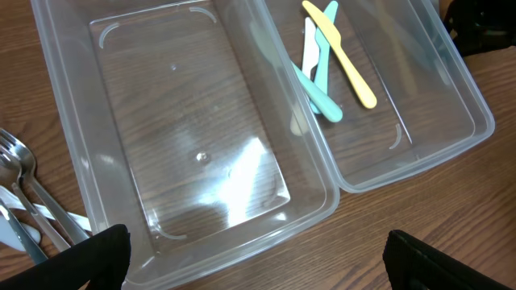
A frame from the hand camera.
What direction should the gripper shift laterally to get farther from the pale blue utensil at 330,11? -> left
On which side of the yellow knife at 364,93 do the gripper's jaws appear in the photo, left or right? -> left
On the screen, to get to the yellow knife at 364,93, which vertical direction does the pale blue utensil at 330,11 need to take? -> down
